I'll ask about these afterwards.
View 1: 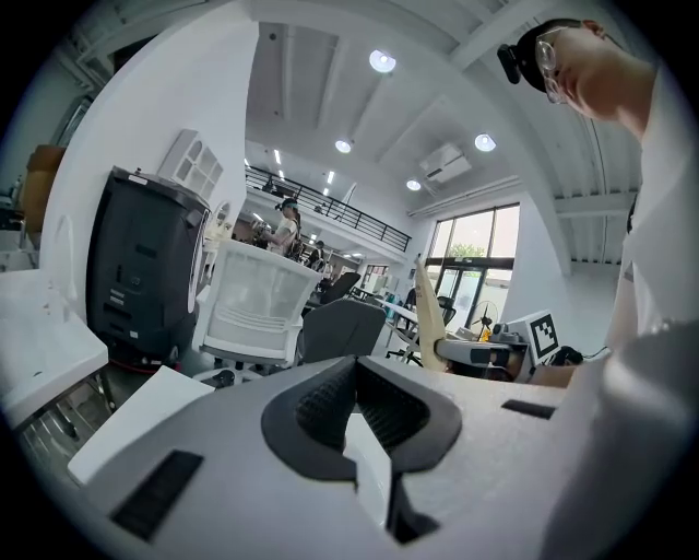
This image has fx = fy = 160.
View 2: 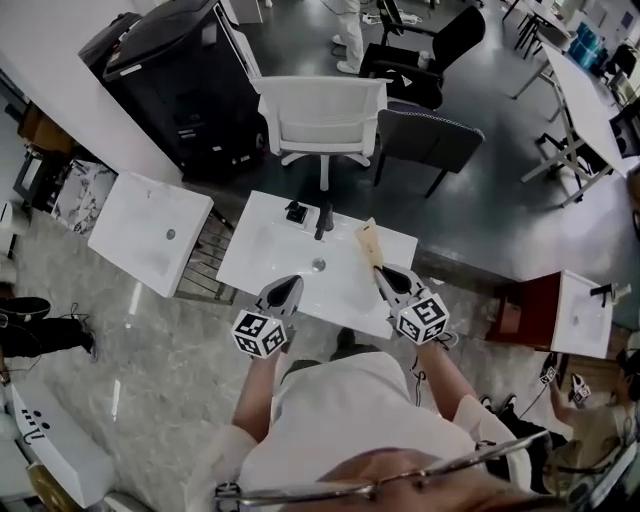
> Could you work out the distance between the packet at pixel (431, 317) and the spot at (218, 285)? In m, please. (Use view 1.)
0.764
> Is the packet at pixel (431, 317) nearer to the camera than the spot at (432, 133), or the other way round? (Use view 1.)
packet at pixel (431, 317)
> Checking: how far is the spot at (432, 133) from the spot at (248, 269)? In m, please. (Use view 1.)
5.107
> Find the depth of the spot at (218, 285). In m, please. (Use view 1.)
0.580
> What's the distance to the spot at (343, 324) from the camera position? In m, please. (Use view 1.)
0.753
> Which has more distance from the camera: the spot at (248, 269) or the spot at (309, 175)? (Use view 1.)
spot at (309, 175)
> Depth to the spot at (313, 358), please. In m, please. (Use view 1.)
0.770
